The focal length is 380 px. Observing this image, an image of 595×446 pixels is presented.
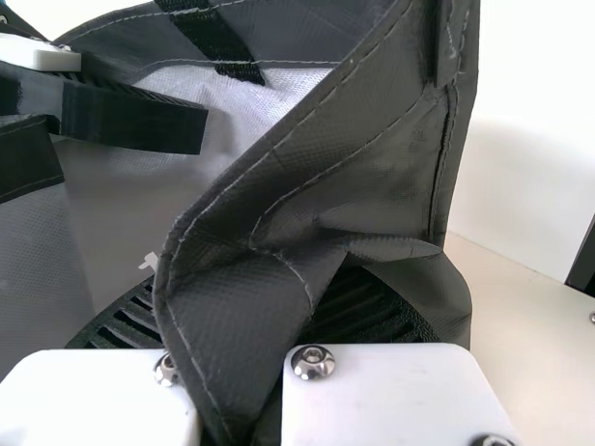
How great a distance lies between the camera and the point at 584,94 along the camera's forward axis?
9.03 inches

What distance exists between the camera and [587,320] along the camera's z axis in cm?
34.6

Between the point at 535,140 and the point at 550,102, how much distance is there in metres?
0.04

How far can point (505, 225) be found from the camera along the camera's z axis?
1.209 ft

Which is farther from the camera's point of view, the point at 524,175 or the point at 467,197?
the point at 467,197

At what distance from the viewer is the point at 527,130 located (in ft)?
0.90

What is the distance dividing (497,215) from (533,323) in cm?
10.7

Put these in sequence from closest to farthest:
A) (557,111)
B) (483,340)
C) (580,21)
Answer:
1. (580,21)
2. (557,111)
3. (483,340)

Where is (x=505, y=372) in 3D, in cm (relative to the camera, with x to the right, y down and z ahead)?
(18.8, 13.5, 34.1)

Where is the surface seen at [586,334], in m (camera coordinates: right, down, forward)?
(0.260, 0.100, 0.339)

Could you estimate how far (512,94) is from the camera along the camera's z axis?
0.26 meters

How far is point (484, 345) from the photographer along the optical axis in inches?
14.18

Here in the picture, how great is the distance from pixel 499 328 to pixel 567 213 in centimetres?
12.6

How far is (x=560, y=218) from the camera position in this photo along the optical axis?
31.5 cm

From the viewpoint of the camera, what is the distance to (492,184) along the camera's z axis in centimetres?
34.2

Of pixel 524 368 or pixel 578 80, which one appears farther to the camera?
pixel 524 368

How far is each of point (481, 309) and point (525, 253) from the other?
7.1cm

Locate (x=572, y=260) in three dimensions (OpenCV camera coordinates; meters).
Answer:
(0.247, 0.033, 0.340)

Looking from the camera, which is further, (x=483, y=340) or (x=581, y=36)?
(x=483, y=340)

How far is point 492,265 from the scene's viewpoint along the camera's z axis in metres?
0.40

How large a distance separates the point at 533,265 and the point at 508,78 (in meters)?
0.21

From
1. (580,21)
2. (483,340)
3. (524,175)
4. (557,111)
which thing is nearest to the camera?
(580,21)

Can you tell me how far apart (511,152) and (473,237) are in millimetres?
143
